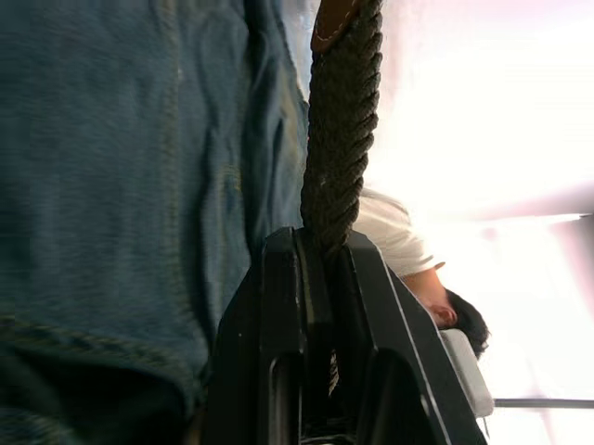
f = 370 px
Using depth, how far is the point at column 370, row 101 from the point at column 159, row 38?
0.146 meters.
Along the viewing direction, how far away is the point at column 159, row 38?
0.177 meters.
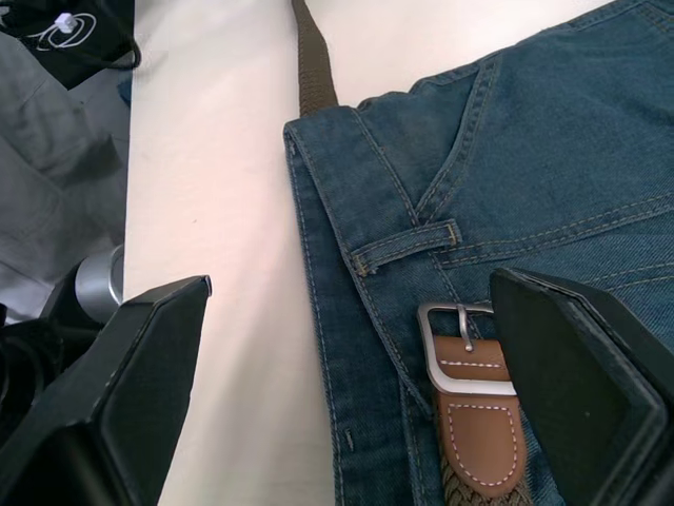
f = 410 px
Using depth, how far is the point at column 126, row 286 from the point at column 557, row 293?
0.250 meters.
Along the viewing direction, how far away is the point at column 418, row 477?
0.146 meters.
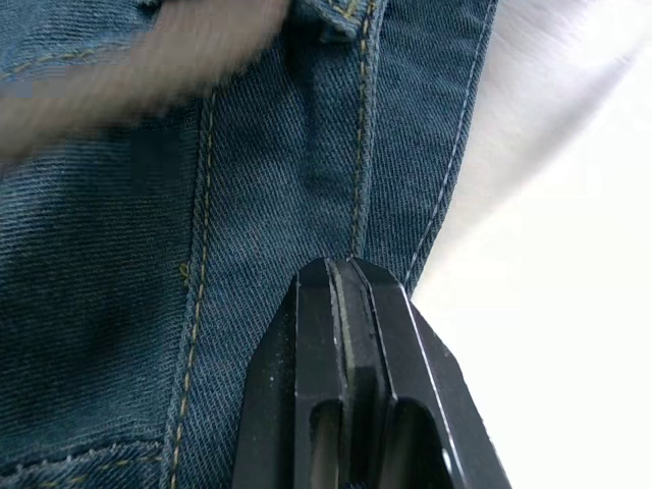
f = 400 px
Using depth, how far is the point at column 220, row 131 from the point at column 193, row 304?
0.040 meters.
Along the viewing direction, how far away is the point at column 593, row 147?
0.130 meters.
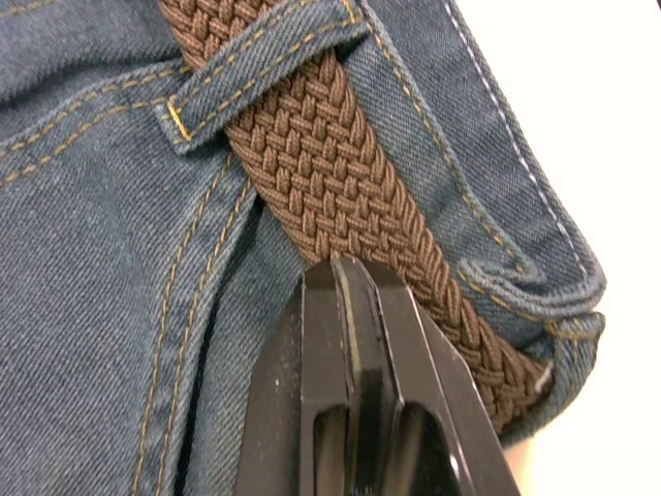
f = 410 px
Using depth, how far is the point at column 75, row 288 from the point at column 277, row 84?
0.065 meters.
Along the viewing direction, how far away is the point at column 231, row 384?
0.090 meters.
